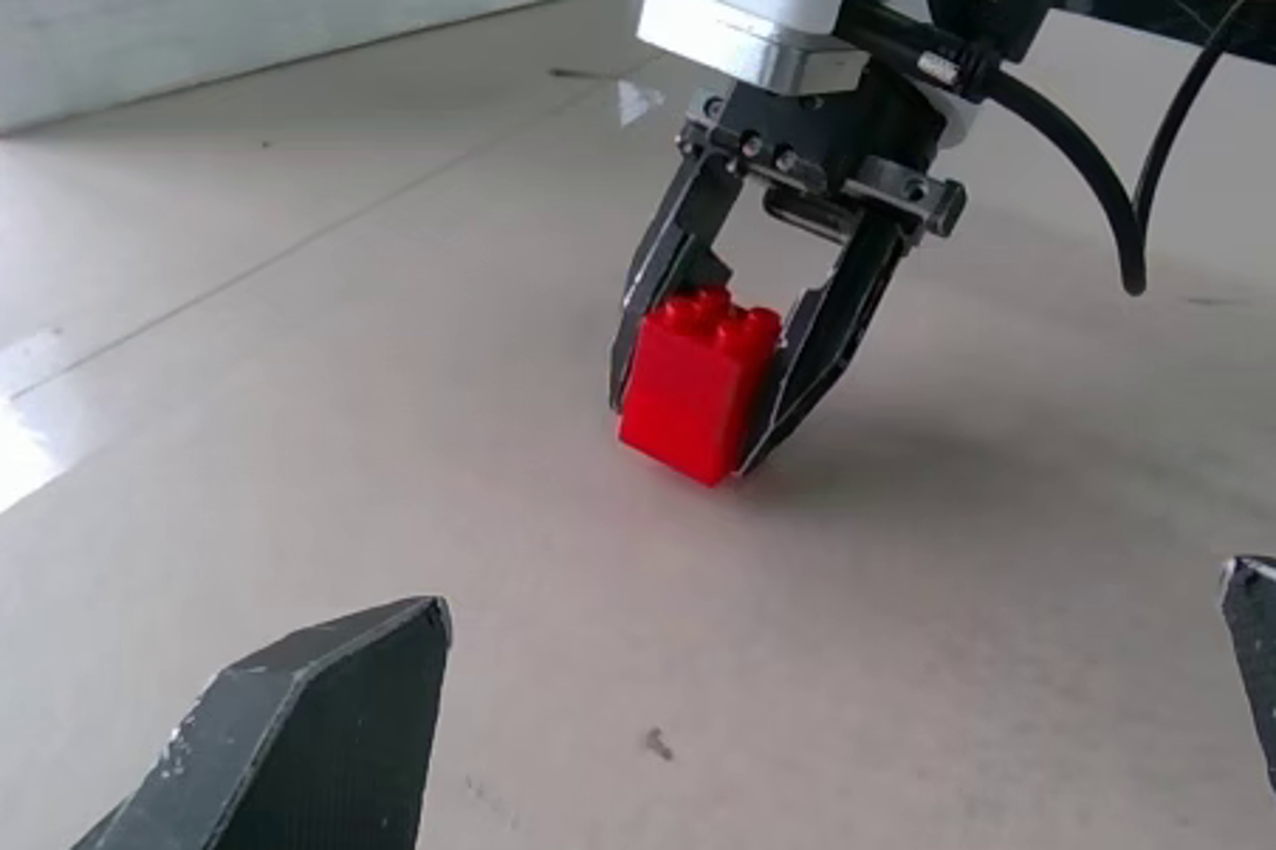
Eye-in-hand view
width (the red cube near column 704, row 388) - 3.4 cm
the red cube near column 704, row 388 long side - 4.9 cm
